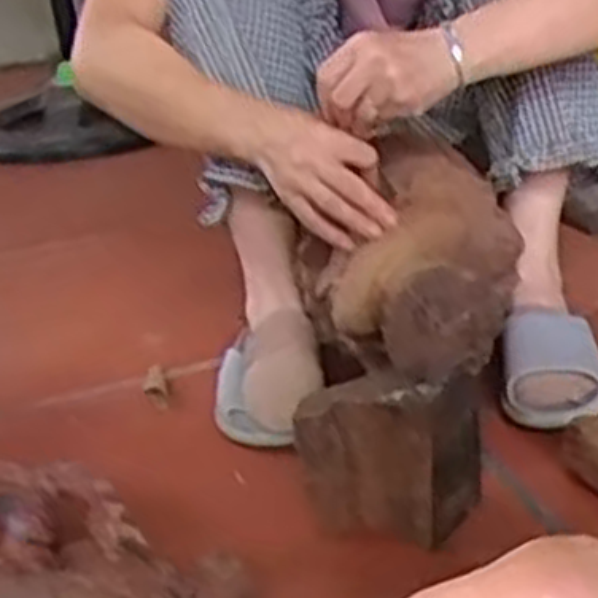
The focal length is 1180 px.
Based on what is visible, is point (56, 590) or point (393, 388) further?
point (393, 388)

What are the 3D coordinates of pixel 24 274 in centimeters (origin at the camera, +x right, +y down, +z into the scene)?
(-38.6, -3.2, 170.6)

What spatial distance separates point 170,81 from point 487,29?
0.277 m

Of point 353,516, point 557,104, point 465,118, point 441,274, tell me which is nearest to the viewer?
point 441,274

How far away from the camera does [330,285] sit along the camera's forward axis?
3.624 ft

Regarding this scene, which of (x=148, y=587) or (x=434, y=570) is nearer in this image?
(x=148, y=587)

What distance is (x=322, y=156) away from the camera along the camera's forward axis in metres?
1.017

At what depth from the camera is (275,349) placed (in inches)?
44.18

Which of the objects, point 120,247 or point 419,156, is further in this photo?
point 120,247

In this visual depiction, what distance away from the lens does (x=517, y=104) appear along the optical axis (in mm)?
1108

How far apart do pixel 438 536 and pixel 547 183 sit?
42.9cm

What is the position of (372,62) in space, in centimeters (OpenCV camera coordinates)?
(6.0, -18.7, 96.8)

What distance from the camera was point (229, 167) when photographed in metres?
1.108

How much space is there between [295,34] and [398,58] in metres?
0.233

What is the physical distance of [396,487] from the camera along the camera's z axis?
3.021 ft

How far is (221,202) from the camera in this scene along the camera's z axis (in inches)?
46.38

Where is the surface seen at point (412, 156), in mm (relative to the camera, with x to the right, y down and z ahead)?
(110, -136, 1158)

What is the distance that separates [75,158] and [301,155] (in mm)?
1183

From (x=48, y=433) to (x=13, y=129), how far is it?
1.129 meters

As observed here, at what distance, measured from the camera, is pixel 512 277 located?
3.833 ft

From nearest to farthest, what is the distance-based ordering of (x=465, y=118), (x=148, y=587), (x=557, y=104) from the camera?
(x=148, y=587) → (x=557, y=104) → (x=465, y=118)

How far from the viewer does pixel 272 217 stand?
117.3 centimetres

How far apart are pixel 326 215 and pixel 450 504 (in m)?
0.276
